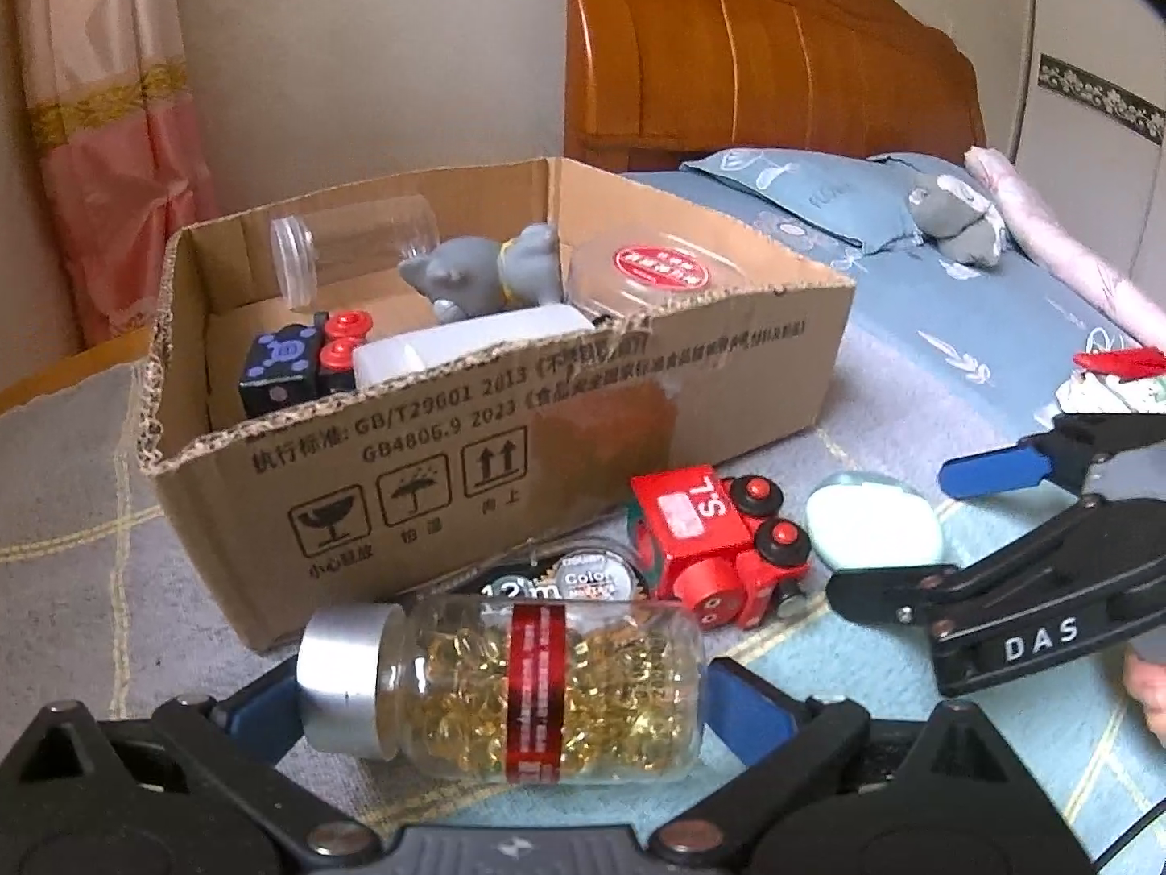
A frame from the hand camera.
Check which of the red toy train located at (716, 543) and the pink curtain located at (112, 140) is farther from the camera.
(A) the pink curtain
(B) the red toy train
A
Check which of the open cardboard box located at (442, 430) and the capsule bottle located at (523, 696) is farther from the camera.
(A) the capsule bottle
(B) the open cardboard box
B
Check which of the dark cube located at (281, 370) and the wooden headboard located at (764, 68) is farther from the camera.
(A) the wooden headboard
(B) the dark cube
A
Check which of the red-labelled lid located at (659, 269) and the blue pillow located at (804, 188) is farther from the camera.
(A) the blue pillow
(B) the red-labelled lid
A
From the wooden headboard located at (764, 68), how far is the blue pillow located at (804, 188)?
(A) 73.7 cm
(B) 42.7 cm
B
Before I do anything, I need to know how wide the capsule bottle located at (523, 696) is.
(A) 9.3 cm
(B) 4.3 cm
B
